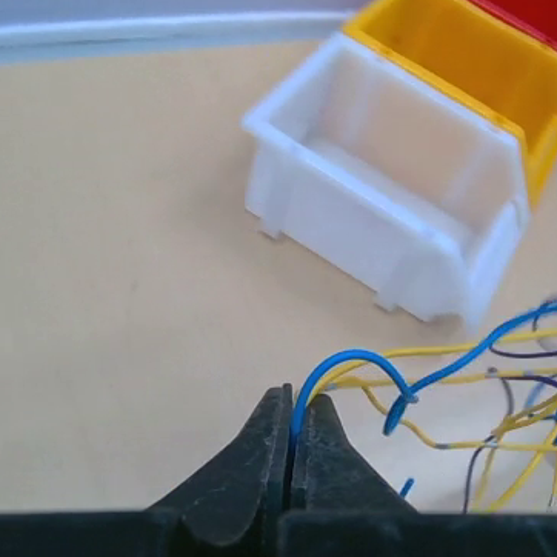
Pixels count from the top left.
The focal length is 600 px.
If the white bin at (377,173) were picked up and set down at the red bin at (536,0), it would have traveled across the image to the right.
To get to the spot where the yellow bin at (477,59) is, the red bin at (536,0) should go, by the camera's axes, 2.7 in left, 3.2 in down and 2.3 in back.
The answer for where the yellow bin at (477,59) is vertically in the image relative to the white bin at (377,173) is up.
